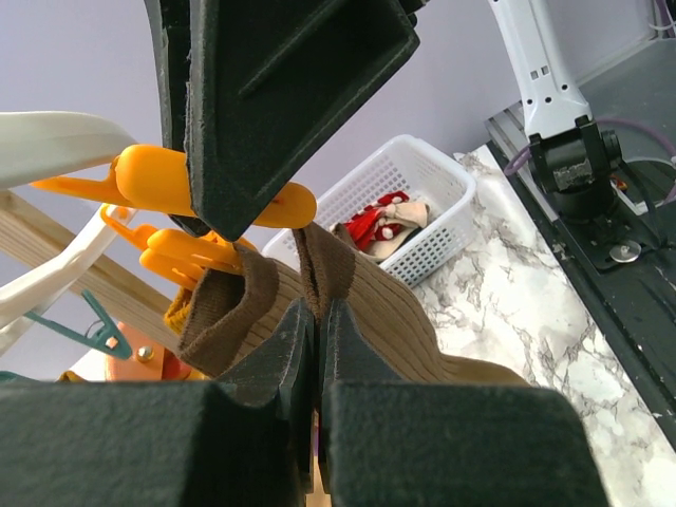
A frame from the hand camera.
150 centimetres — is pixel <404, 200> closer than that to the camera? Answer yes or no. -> Yes.
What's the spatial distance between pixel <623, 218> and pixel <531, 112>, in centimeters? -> 18.6
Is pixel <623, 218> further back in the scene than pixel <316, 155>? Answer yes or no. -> No.
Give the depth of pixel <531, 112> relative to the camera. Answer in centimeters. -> 44.3
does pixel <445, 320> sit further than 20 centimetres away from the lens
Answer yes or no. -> Yes.
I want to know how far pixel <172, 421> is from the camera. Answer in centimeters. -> 3.3
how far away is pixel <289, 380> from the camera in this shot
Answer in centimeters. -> 7.7
